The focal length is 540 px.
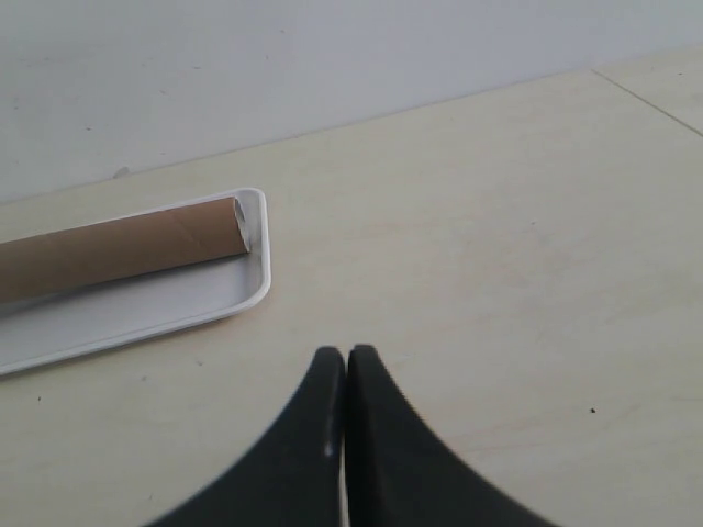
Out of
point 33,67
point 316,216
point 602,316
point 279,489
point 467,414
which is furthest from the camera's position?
point 33,67

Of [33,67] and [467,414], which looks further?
[33,67]

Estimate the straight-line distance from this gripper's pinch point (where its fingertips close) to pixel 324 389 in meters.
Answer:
0.03

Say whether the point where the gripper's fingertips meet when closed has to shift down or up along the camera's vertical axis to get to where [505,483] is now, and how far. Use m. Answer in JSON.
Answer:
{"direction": "down", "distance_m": 0.093}

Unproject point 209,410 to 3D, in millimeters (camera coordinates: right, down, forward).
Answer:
(-92, 111, 357)

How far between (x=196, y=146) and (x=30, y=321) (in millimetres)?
299

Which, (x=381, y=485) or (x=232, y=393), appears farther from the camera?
(x=232, y=393)

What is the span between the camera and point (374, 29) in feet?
2.08

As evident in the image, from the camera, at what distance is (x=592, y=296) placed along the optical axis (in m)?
0.38

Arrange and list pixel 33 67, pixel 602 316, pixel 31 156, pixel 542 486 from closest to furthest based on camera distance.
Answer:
pixel 542 486 < pixel 602 316 < pixel 33 67 < pixel 31 156

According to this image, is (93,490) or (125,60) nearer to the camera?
(93,490)

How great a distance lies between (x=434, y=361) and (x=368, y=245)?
5.80 inches

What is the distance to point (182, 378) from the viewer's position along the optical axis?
0.38 m

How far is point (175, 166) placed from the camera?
69.5cm

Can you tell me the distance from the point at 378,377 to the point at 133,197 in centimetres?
60.4

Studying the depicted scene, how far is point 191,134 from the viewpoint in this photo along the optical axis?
0.68 metres

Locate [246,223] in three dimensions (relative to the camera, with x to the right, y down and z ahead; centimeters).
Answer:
(-10.2, -1.8, 53.3)

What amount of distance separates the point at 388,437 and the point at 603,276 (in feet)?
1.17

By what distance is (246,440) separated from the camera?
33.1 cm

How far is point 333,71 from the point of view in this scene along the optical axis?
2.157 ft

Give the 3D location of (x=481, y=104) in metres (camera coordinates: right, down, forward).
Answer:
(0.165, -0.171, 0.680)

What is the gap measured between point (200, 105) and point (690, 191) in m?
0.52

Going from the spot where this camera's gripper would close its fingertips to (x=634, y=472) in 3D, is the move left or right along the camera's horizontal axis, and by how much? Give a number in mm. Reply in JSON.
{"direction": "right", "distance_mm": 143}

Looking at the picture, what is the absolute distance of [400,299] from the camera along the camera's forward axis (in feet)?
1.34

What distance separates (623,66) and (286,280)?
0.54 m

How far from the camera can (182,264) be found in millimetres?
476

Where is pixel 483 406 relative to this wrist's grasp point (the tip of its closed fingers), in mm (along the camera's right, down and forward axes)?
(79, 65, 199)
